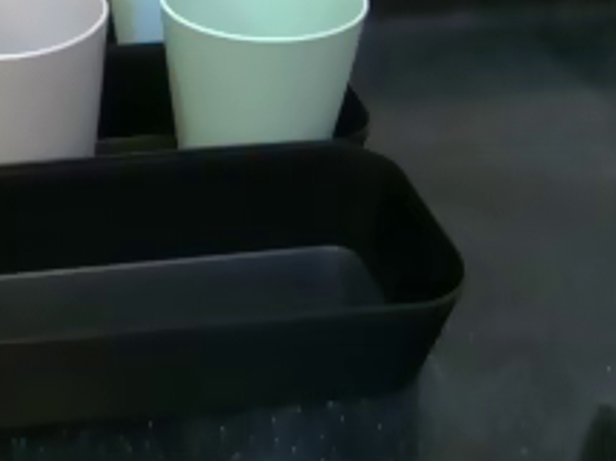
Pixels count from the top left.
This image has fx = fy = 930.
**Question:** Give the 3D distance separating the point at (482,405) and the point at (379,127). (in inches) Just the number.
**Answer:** 6.6

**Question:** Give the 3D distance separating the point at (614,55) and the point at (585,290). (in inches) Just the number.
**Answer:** 8.1

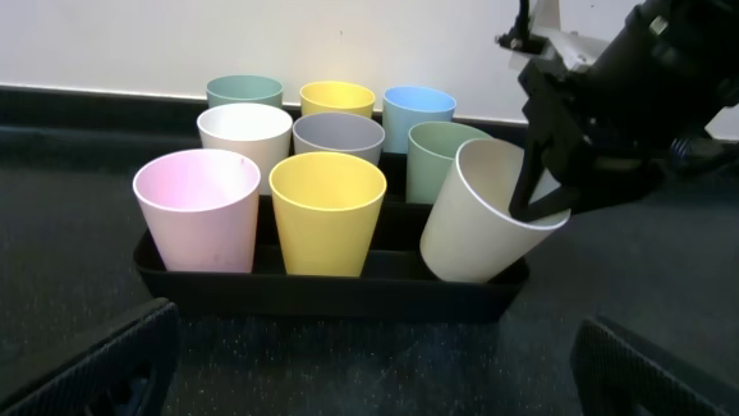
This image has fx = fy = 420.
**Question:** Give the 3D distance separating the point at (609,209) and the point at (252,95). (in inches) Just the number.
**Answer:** 15.7

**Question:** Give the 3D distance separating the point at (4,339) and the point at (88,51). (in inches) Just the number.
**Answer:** 13.3

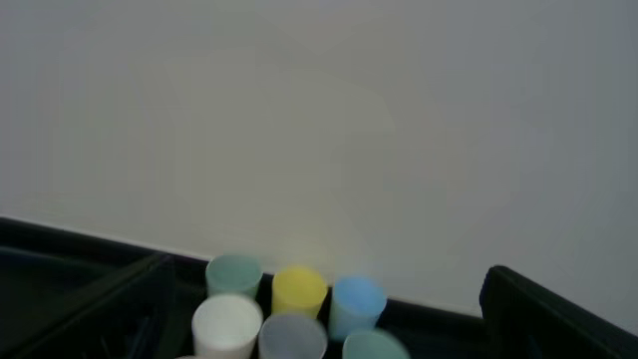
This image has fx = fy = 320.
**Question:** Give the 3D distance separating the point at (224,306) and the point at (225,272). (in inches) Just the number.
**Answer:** 2.7

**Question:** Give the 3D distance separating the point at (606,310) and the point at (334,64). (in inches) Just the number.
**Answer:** 22.0

